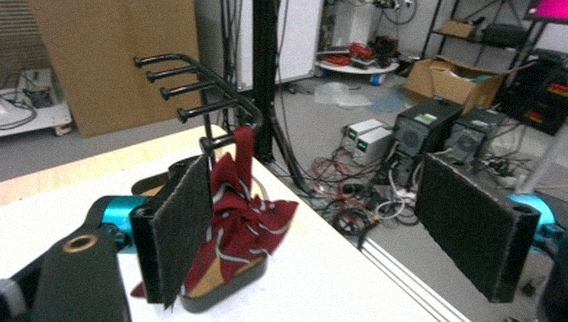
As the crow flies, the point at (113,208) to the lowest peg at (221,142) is 13 centimetres.
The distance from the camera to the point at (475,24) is 248 centimetres.
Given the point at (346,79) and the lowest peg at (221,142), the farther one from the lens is the point at (346,79).
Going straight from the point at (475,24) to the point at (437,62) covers 47 centimetres.
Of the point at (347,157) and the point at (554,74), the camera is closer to the point at (347,157).
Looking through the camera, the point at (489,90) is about 217 centimetres away.
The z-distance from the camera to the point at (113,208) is 7 centimetres.
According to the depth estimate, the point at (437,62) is 247 centimetres from the camera.
